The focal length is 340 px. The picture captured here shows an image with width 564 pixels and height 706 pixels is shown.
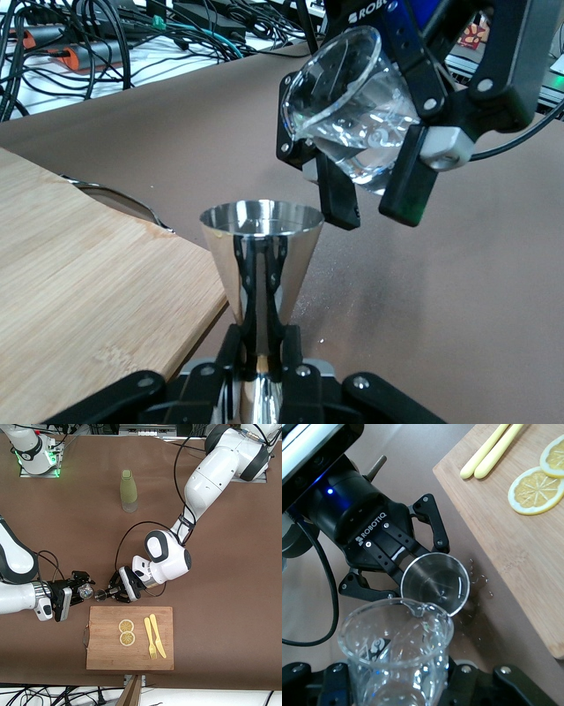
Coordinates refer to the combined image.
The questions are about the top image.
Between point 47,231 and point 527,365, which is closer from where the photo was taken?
point 47,231

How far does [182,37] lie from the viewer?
673 mm

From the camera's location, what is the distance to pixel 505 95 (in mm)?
145

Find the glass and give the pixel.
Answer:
(356, 112)

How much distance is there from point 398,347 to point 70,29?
580mm

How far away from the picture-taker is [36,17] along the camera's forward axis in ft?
1.65

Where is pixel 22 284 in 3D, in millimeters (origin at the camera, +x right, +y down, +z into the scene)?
(-151, 39, 194)

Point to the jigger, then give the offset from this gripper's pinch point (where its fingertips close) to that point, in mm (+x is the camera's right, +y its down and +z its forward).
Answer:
[261,256], offset (3, -50, -57)

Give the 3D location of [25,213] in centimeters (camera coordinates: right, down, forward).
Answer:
(-18.1, -0.2, 23.5)

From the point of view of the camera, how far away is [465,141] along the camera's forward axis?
0.16 metres

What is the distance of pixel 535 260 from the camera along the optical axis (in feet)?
1.22

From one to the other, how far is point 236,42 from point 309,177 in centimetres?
65.3

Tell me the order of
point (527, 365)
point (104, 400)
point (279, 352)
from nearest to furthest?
point (104, 400)
point (279, 352)
point (527, 365)

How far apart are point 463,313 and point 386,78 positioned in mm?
214

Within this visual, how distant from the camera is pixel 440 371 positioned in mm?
235

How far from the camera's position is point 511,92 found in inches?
5.66

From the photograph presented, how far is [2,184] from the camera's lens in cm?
25.1

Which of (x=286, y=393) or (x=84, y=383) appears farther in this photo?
(x=84, y=383)

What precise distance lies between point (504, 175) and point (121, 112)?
570mm
